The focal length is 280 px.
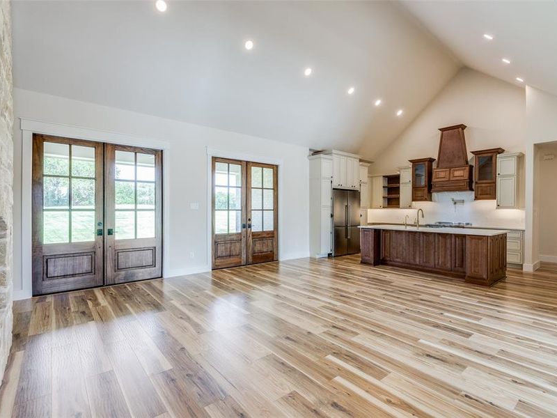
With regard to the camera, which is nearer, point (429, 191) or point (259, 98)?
point (259, 98)

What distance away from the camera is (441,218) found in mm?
7528

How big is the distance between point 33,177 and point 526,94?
9.10 m

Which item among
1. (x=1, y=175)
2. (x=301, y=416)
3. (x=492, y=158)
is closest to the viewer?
(x=301, y=416)

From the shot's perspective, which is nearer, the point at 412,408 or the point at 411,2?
the point at 412,408

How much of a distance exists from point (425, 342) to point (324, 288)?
1907 mm

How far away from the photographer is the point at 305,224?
739 centimetres

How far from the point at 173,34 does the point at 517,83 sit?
7.01 metres

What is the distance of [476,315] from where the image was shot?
3223 millimetres

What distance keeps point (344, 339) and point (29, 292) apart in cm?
432

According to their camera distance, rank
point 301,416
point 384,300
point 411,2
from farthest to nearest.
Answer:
point 411,2
point 384,300
point 301,416

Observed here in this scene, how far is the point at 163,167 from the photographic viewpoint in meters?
5.19

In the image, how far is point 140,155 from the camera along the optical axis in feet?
16.5

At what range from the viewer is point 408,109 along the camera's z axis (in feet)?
25.5

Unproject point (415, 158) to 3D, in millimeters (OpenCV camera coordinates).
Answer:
(4093, -1508, 8299)

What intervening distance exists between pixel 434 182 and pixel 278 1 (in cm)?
568

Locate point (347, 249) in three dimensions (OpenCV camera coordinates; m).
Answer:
(1.91, 1.11, 7.68)

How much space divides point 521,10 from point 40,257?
22.5 feet

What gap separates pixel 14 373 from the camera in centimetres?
223

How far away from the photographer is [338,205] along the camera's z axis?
7.49 metres

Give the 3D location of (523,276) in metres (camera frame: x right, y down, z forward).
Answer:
(4.58, 1.26, 5.10)

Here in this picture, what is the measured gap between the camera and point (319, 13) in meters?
4.34

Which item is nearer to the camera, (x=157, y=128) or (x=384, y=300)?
(x=384, y=300)
